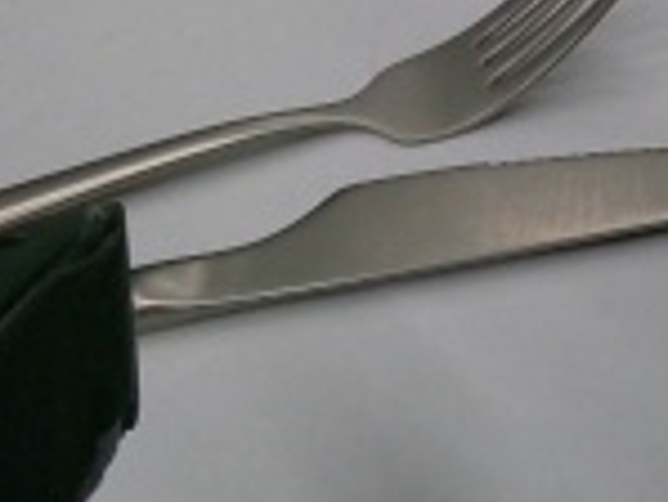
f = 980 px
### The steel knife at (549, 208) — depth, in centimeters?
roughly 15.9 centimeters

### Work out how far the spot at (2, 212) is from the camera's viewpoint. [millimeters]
roughly 199 millimeters

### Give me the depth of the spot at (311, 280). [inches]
roughly 6.5 inches

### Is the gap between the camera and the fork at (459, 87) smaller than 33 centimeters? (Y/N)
Y

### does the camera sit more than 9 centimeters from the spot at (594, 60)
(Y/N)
Y

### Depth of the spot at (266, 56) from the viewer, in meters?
roughly 0.207 meters

